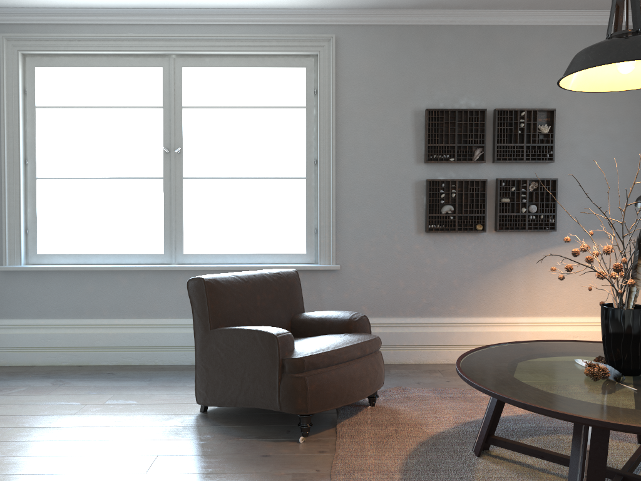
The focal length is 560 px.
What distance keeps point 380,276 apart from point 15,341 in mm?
2886

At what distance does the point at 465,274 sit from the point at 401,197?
0.79m

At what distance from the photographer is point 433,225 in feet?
14.1

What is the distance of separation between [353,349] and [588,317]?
7.91ft

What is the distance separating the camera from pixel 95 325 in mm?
4329

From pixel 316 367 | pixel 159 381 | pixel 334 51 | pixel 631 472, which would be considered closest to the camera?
pixel 631 472

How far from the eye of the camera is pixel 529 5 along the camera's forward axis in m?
4.18

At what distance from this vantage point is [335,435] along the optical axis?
9.38 feet

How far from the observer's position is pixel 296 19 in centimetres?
429

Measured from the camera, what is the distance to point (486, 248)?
438 centimetres

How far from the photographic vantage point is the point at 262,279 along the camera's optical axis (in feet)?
11.3

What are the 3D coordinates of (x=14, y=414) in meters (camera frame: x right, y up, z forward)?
(-1.76, -1.02, 3.19)

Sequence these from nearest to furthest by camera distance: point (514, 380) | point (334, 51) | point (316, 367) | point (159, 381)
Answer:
point (514, 380), point (316, 367), point (159, 381), point (334, 51)

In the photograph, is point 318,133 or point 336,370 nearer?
point 336,370

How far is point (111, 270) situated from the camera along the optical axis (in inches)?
171

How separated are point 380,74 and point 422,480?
305 centimetres

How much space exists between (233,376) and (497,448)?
137 cm

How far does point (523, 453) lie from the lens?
2.47 metres

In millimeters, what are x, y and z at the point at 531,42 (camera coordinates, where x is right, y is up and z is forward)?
(1653, 1526, 4355)

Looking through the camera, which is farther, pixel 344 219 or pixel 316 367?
pixel 344 219

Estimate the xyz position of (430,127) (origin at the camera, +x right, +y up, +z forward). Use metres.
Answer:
(0.85, 0.84, 4.29)

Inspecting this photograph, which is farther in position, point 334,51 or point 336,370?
point 334,51

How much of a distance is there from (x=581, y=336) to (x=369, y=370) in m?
2.23
